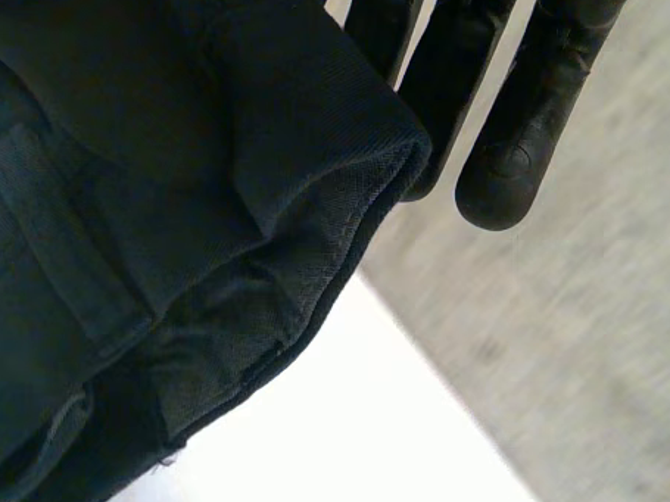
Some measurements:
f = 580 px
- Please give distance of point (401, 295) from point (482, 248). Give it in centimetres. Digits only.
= 12.5
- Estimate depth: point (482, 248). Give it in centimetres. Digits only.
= 70.8
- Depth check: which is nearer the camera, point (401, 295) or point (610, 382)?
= point (610, 382)
